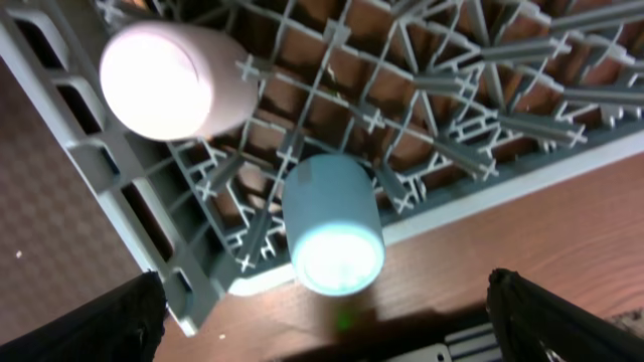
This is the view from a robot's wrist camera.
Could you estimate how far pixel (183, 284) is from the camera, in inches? 9.0
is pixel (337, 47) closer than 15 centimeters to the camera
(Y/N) N
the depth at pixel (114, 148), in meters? 0.205
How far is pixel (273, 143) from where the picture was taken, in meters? 0.277
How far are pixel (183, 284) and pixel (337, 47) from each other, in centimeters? 21.0
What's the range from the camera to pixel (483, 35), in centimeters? 23.8
